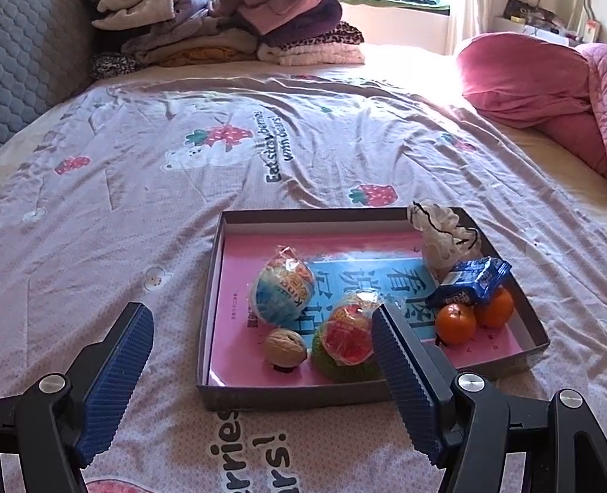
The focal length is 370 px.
I'm trying to figure out if the red-and-yellow wrapped sweet at [347, 325] or the blue snack packet at [472, 280] is closer to the camera. Which? -> red-and-yellow wrapped sweet
I'm trying to figure out if the bed at [128, 184] or the round blue-and-white wrapped snack at [281, 289] is closer to the camera. Which? -> round blue-and-white wrapped snack
I'm trying to figure out if the walnut at [285, 347] or the cream drawstring pouch at [439, 235] is closer to the camera. Which? -> walnut
I'm trying to figure out if the spot at [35, 108] or the shallow cardboard tray at [212, 280] is closer to the camera. Which? -> shallow cardboard tray at [212, 280]
